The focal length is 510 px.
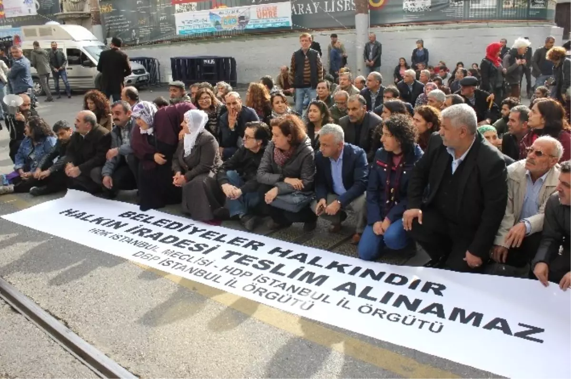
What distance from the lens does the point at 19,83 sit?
11.8 m

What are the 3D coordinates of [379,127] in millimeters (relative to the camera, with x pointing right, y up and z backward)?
(1066, 701, -5742)

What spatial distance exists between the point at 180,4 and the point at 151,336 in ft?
62.4

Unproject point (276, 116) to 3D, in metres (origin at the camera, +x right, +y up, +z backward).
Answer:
(-0.12, 1.03, -7.14)

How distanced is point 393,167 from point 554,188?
54.1 inches

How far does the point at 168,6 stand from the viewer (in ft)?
68.5

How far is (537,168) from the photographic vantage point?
4098 mm

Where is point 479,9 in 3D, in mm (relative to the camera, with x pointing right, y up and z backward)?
(5747, 5338, -15078)

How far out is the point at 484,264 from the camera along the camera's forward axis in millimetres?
4328

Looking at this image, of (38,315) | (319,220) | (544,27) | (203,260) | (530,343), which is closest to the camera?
(530,343)

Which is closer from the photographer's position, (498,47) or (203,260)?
(203,260)

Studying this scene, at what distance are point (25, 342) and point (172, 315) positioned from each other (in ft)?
3.49

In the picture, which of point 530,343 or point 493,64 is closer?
point 530,343

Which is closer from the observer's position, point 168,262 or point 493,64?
point 168,262

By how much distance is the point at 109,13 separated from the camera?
77.7 feet

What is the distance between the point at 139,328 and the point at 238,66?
16.9m

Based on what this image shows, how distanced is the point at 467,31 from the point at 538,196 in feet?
41.1

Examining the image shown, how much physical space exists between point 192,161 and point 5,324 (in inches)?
109

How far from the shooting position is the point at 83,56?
19.1 meters

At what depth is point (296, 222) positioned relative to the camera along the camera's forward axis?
6.00m

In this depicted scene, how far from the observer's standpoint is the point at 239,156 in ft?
20.2

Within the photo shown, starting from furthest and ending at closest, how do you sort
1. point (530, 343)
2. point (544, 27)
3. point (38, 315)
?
point (544, 27), point (38, 315), point (530, 343)

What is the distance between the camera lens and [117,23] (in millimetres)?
23484
